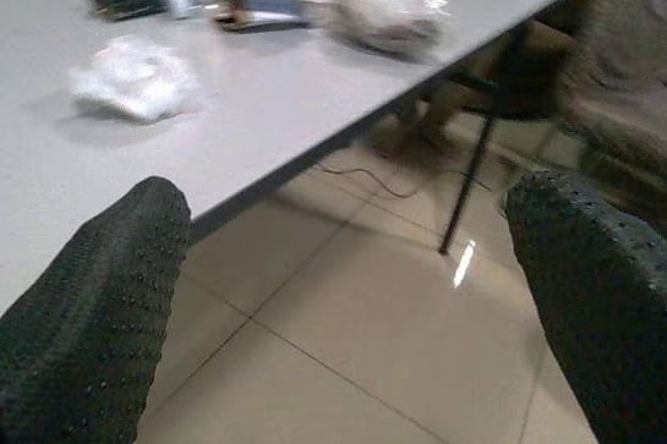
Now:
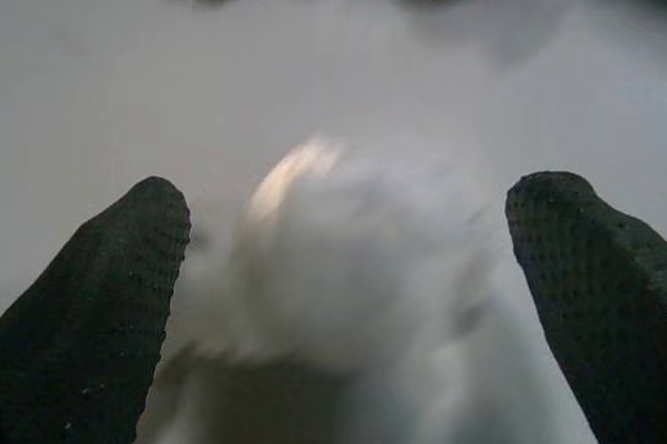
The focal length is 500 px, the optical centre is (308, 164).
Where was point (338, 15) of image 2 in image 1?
[181, 33]
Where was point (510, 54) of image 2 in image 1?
[264, 54]
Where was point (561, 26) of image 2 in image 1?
[297, 47]
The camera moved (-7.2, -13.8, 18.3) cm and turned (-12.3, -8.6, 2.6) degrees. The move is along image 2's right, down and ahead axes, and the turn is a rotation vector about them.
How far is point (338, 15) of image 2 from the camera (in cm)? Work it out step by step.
Match in image 1: (181, 33)
Lens distortion: small
Corrected for the turn = (181, 33) rotated by (12.3, 8.6, -2.6) degrees = (243, -80)
Parallax in x = 243 - 338 = -95 px
Pixels from centre = 243 - 308 = -65 px
Depth = (focal length · move right - pixels from centre · move ahead) / parallax = (500 · (-7.2) - (-65) · 18.3) / (-95) = (-3600 - (-1189.5)) / (-95) = -2410.5 / (-95) = 25.4 cm
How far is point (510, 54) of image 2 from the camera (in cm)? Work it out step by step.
Match in image 1: (264, 54)
Lens distortion: small
Corrected for the turn = (264, 54) rotated by (12.3, 8.6, -2.6) degrees = (331, -65)
Parallax in x = 331 - 510 = -179 px
Pixels from centre = 331 - 308 = 23 px
Depth = (focal length · move right - pixels from centre · move ahead) / parallax = (500 · (-7.2) - 23 · 18.3) / (-179) = (-3600 - 420.9) / (-179) = -4020.9 / (-179) = 22.5 cm
